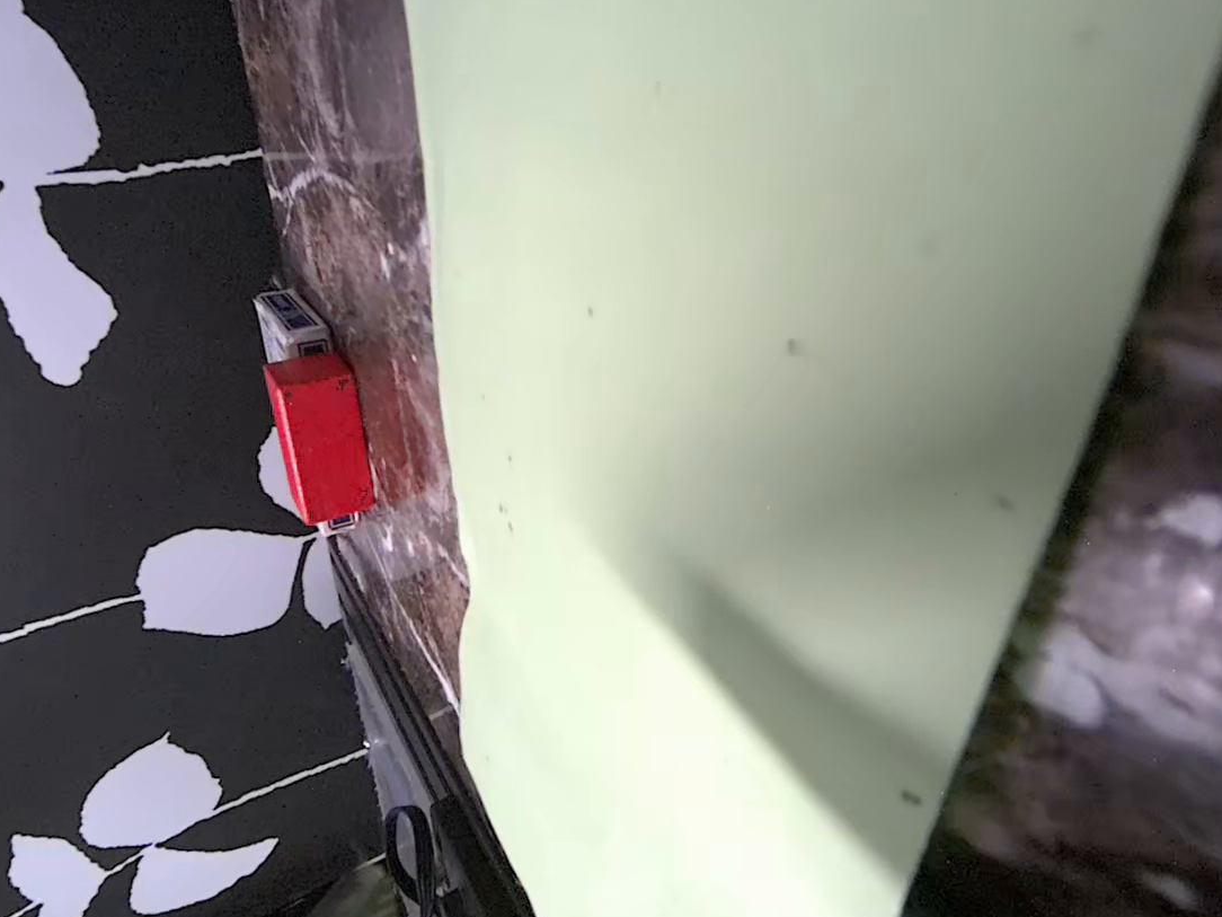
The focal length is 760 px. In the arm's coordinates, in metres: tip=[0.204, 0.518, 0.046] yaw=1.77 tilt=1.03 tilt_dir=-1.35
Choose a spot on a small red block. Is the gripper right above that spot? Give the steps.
Small red block: pixel (311, 384)
Spot straight below the gripper: (792, 793)
Offset right in the picture ≈ -0.241 m
Offset up in the picture ≈ -0.024 m (measured in the arm's xy plane; from this camera angle, the point appears above the landing spot)
Picture right, in the arm's axes = (cos(yaw), sin(yaw)) = (cos(1.77), sin(1.77)) = (-0.198, 0.980)
Picture up, in the arm's axes = (-sin(yaw), cos(yaw)) = (-0.980, -0.198)
Move = offset right × picture right + offset up × picture up = -0.241 × (-0.198, 0.980) + (-0.024) × (-0.980, -0.198) = (0.071, -0.231) m
Target = tip + move = (0.204, 0.518) + (0.071, -0.231) = (0.275, 0.287) m
Distance to move = √(0.071² + (-0.231)²) = 0.242 m
Lined up (within 0.02 m)? 0.242 ≥ 0.02, so no
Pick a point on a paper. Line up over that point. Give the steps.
Paper: pixel (807, 139)
Spot straight below the gripper: (792, 793)
Offset right in the picture ≈ -0.010 m
Offset up in the picture ≈ 0.080 m
Picture right, in the arm's axes = (cos(yaw), sin(yaw)) = (cos(1.77), sin(1.77)) = (-0.198, 0.980)
Picture up, in the arm's axes = (-sin(yaw), cos(yaw)) = (-0.980, -0.198)
Move = offset right × picture right + offset up × picture up = -0.010 × (-0.198, 0.980) + 0.080 × (-0.980, -0.198) = (-0.076, -0.026) m
Target = tip + move = (0.204, 0.518) + (-0.076, -0.026) = (0.128, 0.492) m
Distance to move = √((-0.076)² + (-0.026)²) = 0.080 m
Lined up already (within 0.02 m)? 0.080 ≥ 0.02, so no
